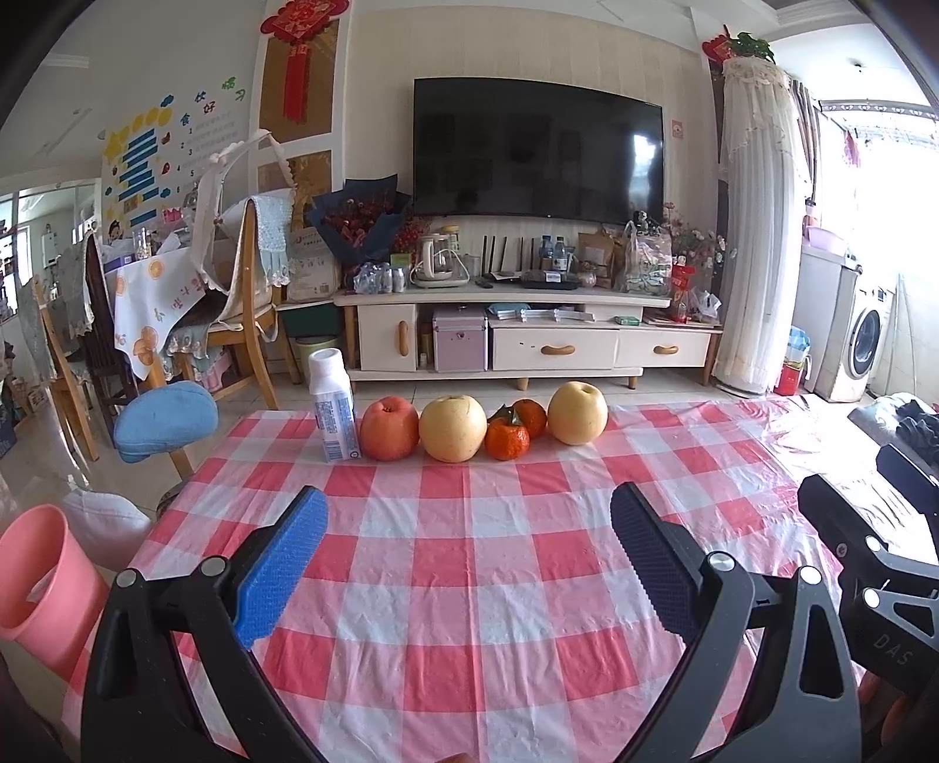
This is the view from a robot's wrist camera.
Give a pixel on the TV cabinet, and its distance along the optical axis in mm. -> (x=527, y=335), 1454 mm
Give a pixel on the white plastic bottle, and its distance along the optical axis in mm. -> (x=333, y=405), 387 mm
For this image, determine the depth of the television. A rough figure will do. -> 1366 mm
